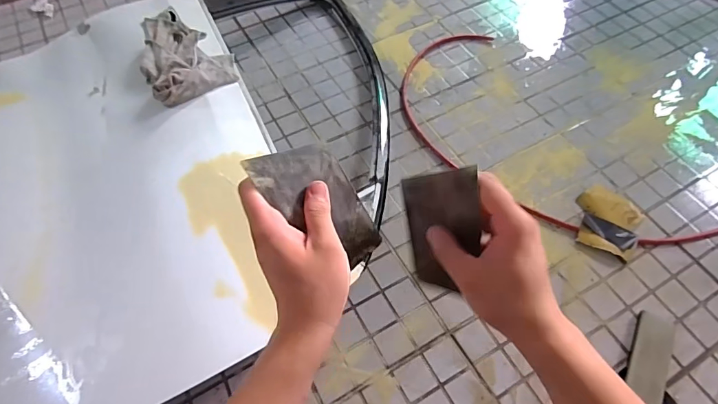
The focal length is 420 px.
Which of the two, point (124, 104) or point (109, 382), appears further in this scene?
point (124, 104)

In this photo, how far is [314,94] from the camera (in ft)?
4.51

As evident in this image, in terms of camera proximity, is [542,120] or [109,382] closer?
[109,382]

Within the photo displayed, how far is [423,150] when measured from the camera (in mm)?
1239

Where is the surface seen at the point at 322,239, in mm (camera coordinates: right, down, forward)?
(-28, 29, 323)

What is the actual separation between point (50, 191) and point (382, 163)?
2.522ft

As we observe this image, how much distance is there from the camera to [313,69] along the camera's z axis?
1.45 meters

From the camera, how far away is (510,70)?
1453 millimetres

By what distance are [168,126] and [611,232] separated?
3.752 ft

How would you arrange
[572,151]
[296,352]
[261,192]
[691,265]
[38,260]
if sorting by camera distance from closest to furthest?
[296,352]
[261,192]
[38,260]
[691,265]
[572,151]

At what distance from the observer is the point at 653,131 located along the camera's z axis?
133.3cm

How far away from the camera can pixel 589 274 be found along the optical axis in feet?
3.41

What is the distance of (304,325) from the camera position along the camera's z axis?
0.30m

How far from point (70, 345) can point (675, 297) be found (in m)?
1.32

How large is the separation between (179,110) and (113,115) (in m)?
0.18

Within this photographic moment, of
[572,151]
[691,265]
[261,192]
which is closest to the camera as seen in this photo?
[261,192]

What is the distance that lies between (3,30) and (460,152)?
1.87m

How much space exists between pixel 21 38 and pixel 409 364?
6.245ft

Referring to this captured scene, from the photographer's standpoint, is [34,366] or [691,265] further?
[691,265]

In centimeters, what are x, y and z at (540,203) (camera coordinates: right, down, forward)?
(50.1, 0.3, 114.7)

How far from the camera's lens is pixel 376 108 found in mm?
1242

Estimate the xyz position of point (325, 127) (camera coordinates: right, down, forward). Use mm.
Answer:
(-104, -233, 1304)

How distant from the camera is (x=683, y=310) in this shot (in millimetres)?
995
